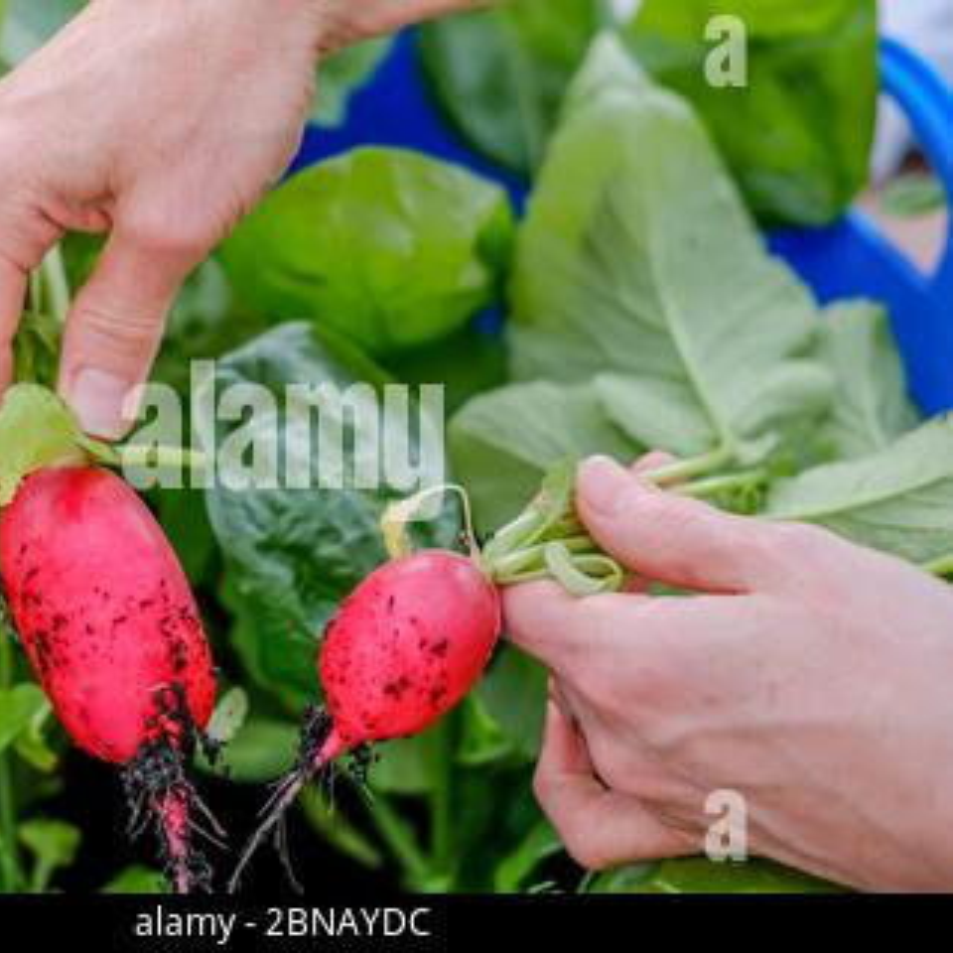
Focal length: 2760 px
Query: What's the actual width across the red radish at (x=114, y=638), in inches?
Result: Roughly 1.7 inches.
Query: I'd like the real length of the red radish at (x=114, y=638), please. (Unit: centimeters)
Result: close to 11.0 centimeters
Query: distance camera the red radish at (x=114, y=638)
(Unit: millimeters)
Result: The red radish at (x=114, y=638) sits about 685 millimeters away.
